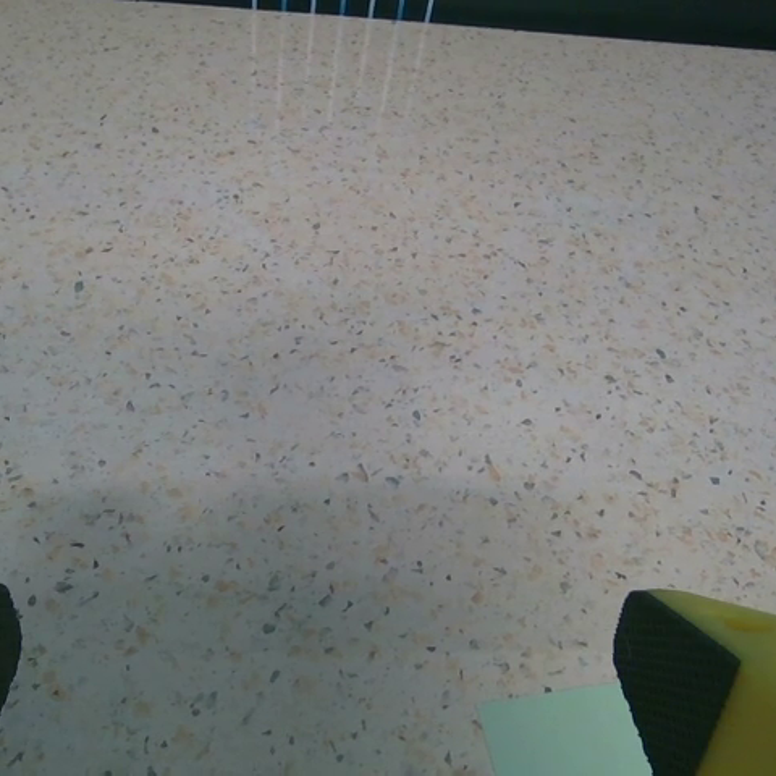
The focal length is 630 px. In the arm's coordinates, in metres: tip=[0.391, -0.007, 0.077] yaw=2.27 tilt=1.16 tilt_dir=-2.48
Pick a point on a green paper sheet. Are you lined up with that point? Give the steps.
Green paper sheet: pixel (571, 731)
Going straight down, the gripper lands at: (287, 719)
Offset right in the picture: about 0.068 m
Offset up in the picture: about -0.001 m
Picture right, in the arm's axes = (cos(yaw), sin(yaw)) = (cos(2.27), sin(2.27)) = (-0.644, 0.765)
Picture up, in the arm's axes = (-sin(yaw), cos(yaw)) = (-0.765, -0.644)
Move = offset right * picture right + offset up * picture up = 0.068 * (-0.644, 0.765) + (-0.001) * (-0.765, -0.644) = (-0.043, 0.053) m
New position = tip + move = (0.391, -0.007) + (-0.043, 0.053) = (0.348, 0.046) m
Distance to move = sqrt((-0.043)^2 + 0.053^2) = 0.068 m
Lined up (within 0.02 m)? 0.068 >= 0.02, so no
